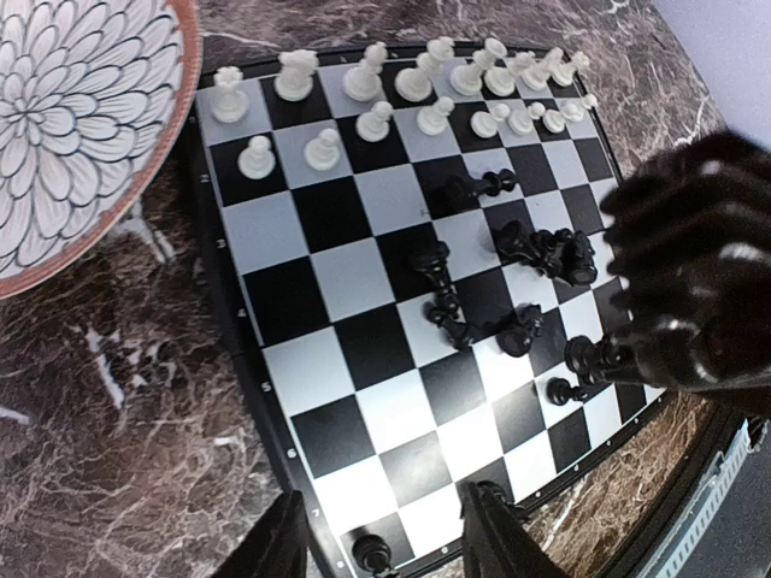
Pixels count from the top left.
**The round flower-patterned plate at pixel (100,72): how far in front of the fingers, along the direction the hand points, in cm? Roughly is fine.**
13

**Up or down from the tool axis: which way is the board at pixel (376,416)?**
down

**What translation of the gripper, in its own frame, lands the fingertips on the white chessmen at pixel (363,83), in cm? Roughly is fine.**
1 to the left, 10 up, 15 forward

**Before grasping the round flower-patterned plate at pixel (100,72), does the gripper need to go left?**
yes

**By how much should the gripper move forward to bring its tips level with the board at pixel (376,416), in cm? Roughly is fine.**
8

